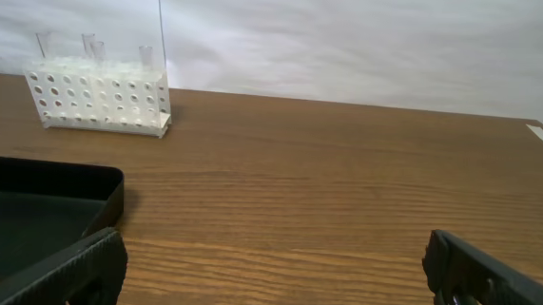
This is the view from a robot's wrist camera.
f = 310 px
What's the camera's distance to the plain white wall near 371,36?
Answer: 55.5 centimetres.
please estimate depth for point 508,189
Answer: 42.3 centimetres.
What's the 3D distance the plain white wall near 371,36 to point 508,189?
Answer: 32.8 centimetres.
